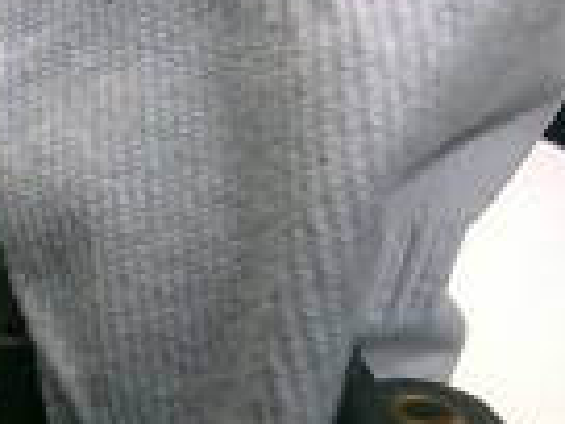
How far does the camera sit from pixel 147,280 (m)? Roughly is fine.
It's roughly 0.08 m from the lens.
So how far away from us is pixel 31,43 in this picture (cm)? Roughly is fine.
I'd say 8 cm.
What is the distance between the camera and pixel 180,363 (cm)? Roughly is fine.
8 cm, roughly.
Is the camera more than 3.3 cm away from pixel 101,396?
Yes
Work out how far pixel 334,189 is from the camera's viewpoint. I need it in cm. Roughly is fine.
It's about 7 cm away.
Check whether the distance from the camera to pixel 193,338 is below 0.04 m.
No
